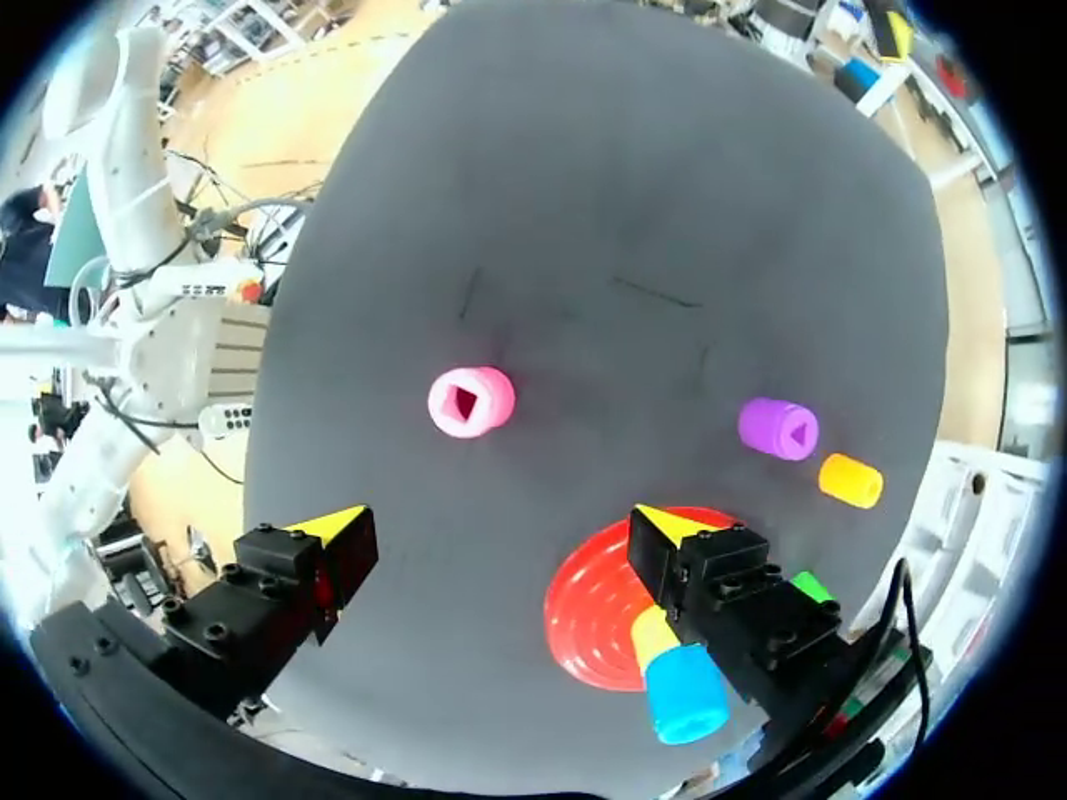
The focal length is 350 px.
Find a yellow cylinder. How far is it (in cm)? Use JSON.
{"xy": [654, 637], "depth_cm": 16.8}
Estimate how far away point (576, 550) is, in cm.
22.1
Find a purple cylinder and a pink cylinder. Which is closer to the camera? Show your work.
Purple cylinder: at (779, 429), depth ≈ 15.6 cm
Pink cylinder: at (472, 399), depth ≈ 19.2 cm
Comparison: 15.6 < 19.2
Answer: purple cylinder
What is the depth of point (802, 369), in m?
0.185
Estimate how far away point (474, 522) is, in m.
0.234
